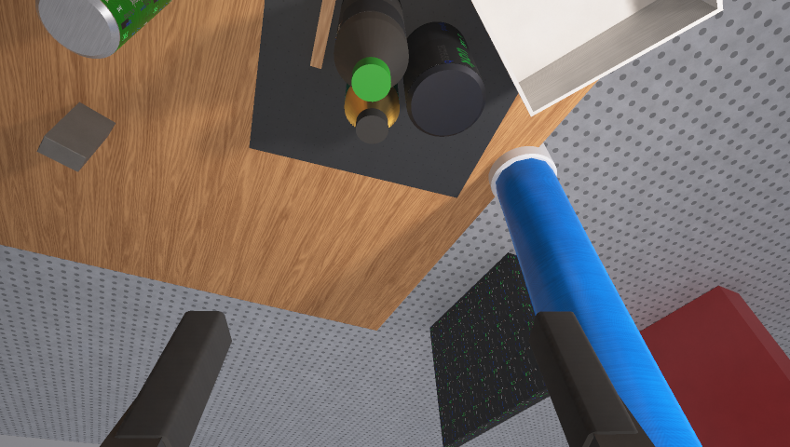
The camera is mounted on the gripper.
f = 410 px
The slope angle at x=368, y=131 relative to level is 0 deg.
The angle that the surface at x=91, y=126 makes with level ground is 90 deg.
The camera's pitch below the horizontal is 45 deg.
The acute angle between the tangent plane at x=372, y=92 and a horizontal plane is 0 deg.
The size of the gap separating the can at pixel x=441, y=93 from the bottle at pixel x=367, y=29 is 1 centimeter.
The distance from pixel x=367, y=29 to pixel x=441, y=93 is 9 centimeters.
